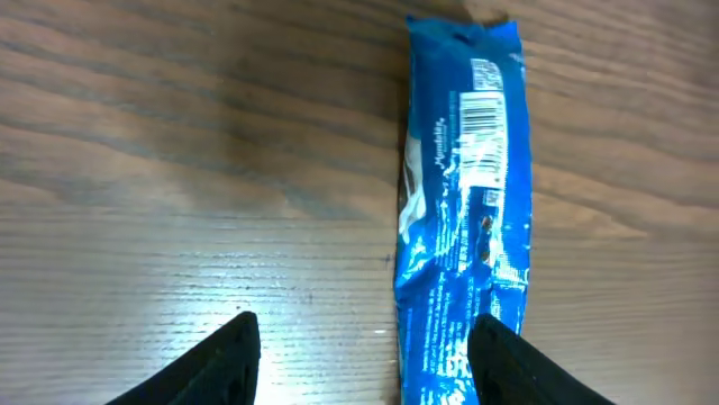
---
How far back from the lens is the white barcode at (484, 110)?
Approximately 12.9 cm
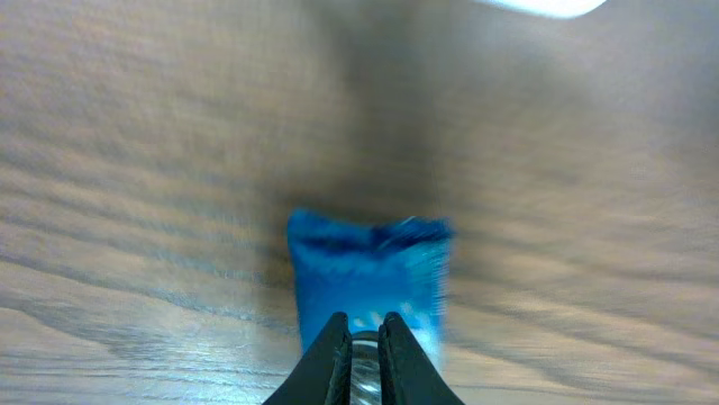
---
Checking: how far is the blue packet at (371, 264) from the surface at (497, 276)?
Approximately 6.1 cm
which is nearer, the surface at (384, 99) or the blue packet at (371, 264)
The blue packet at (371, 264)
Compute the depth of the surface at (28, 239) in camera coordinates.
Approximately 13.4 cm
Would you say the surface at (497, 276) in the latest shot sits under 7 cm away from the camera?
No
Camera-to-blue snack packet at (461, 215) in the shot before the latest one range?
Approximately 13.8 cm
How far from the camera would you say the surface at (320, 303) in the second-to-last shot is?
Approximately 16.4 cm
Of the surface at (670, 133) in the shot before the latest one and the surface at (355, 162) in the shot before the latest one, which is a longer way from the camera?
The surface at (670, 133) in the shot before the latest one
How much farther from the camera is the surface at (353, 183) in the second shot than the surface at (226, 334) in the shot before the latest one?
7.6 cm
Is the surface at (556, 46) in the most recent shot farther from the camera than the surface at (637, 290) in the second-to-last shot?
No
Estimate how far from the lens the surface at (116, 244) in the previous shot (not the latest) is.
Approximately 13.7 cm
